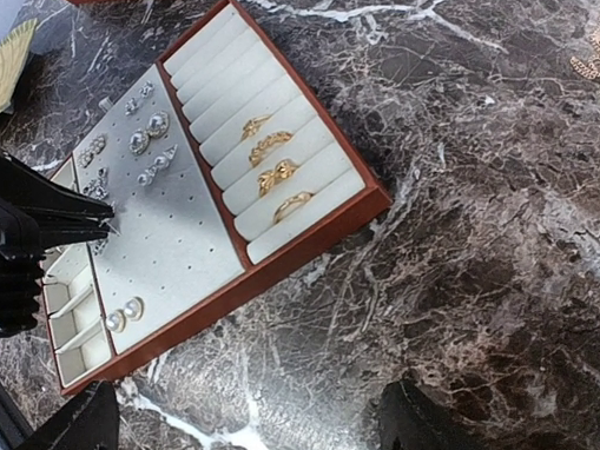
(1) is the robot's hand on the left or right of the sparkly silvery stud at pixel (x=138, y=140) in this shot?
Solution: right
(2) Suppose the gripper extends 0.1 m forward. Do the fingertips end up beyond the point level with the sparkly silvery stud?
Solution: no
(3) Is the gripper to the left or right of the jewelry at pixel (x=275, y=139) in the image?
Solution: left
(4) Considering only down and up in the image, which one backs the gripper off from the jewelry?
Solution: down
